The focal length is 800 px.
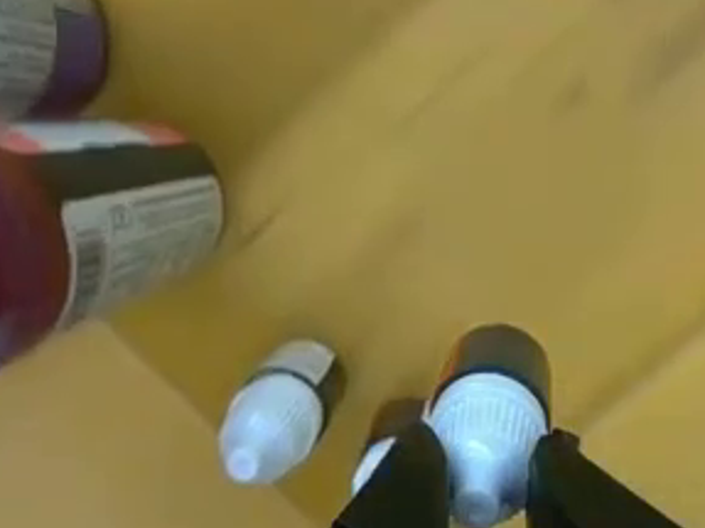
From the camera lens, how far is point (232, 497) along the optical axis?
0.193 meters

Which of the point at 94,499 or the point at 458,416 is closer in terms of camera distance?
the point at 458,416

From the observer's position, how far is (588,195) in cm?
16.6

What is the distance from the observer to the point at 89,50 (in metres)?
0.171

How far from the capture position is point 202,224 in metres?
0.164

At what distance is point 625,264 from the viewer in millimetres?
166

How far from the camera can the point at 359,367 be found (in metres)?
0.181

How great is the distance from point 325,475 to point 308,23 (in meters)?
0.101

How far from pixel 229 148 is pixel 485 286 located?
63 mm

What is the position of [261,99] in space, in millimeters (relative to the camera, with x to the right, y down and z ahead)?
(-19, -35, 178)

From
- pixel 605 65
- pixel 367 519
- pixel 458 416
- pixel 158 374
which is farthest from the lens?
pixel 158 374

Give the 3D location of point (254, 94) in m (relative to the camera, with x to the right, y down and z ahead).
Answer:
(-0.020, -0.036, 0.178)

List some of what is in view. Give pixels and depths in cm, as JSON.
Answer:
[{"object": "small food coloring bottle", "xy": [490, 411], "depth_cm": 9.8}]

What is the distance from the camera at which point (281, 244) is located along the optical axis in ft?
0.592

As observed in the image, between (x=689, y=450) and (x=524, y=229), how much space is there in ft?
0.206

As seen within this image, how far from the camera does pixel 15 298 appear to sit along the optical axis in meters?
0.105

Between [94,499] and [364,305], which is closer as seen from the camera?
[364,305]

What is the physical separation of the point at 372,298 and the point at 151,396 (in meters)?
0.059
